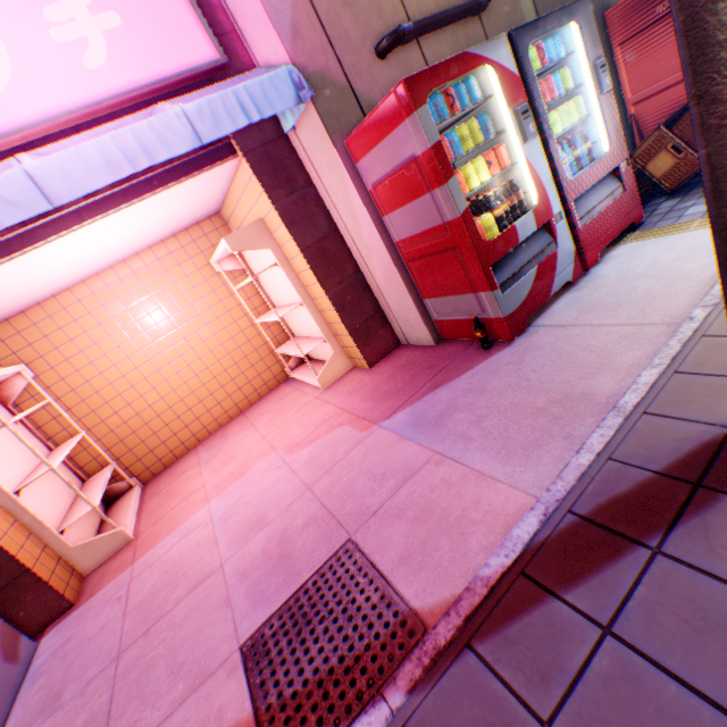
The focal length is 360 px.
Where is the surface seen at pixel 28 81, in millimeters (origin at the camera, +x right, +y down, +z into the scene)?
(-2330, -1966, 2531)

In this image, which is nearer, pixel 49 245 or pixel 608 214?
pixel 49 245

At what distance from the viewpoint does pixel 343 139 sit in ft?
10.5

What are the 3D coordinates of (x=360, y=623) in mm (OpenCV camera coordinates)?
(-13, 1174, 1645)

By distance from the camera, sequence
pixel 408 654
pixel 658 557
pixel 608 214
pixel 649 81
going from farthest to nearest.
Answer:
pixel 649 81 > pixel 608 214 > pixel 408 654 > pixel 658 557

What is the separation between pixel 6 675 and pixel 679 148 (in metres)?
7.35

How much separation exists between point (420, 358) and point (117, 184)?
10.1 feet

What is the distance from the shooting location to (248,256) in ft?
16.3

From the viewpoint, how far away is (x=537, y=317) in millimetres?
3230

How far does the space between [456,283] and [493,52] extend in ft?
5.52

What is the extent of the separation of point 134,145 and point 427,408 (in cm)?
275

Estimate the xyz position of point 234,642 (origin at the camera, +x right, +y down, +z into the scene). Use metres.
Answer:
(-0.68, 1.46, 1.91)

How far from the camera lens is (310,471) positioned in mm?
2969

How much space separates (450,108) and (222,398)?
442 centimetres

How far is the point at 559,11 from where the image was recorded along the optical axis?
299cm

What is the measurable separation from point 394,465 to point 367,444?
44cm

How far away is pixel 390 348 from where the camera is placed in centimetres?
434

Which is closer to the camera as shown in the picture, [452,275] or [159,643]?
[159,643]

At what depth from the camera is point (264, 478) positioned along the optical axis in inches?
129

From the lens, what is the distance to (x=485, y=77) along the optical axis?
2.83 m

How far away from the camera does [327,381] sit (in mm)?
4441

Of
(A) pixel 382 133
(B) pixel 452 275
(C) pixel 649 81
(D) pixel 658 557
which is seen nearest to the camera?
(D) pixel 658 557

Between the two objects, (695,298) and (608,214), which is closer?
(695,298)
